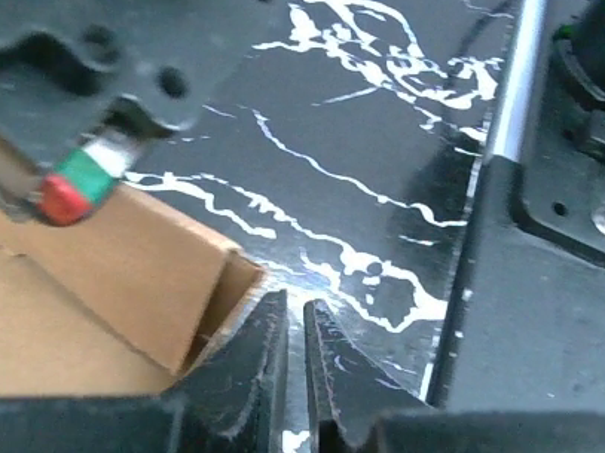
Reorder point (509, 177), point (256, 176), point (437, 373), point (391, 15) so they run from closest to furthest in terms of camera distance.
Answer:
point (437, 373) < point (256, 176) < point (509, 177) < point (391, 15)

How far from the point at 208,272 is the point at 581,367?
0.451 feet

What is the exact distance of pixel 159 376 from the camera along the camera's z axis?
161 mm

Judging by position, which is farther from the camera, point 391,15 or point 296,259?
point 391,15

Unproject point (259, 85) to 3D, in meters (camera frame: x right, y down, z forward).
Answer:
(-0.017, -0.055, 0.226)

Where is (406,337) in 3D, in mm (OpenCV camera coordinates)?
(34, 36, 187)

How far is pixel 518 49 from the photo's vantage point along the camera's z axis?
0.897ft

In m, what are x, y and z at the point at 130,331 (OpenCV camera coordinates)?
(-0.047, 0.029, 0.159)

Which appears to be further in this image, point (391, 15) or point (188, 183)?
point (391, 15)

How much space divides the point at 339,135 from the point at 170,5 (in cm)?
16.5

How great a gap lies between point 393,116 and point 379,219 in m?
0.050

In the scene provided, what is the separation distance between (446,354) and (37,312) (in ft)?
0.410

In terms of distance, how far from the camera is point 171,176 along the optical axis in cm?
19.6

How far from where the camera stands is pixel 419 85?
0.809ft

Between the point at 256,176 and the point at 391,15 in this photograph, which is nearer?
the point at 256,176

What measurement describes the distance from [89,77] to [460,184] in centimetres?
19.2

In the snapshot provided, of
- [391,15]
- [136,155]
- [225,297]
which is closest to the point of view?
[136,155]

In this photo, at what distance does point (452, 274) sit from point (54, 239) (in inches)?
5.12

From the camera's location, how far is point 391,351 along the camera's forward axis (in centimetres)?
18.4

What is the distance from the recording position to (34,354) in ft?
0.515

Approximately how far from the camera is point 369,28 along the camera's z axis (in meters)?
0.257

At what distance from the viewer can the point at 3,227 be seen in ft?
0.532

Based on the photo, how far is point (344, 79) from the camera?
238 mm
